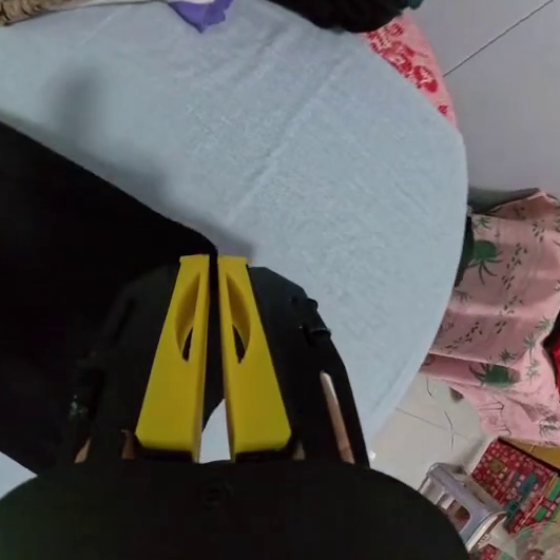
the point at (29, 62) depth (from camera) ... 9.2 inches
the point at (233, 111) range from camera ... 12.8 inches
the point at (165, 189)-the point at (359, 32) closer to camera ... the point at (165, 189)
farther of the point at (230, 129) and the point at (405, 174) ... the point at (405, 174)
